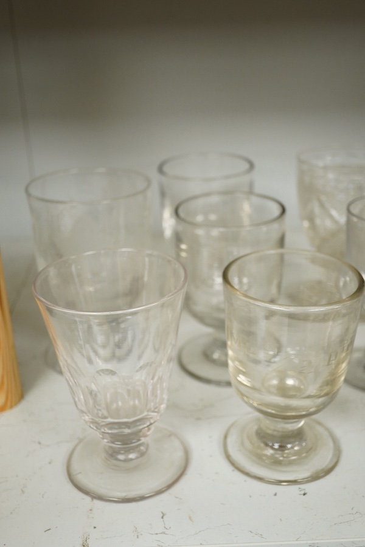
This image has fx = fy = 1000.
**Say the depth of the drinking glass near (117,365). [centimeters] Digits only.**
55.6

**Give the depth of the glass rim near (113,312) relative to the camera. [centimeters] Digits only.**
52.9

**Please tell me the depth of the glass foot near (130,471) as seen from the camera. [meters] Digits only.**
0.584

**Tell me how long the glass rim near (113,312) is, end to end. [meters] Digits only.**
0.085

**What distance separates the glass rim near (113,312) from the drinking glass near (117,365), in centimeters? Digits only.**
4.1

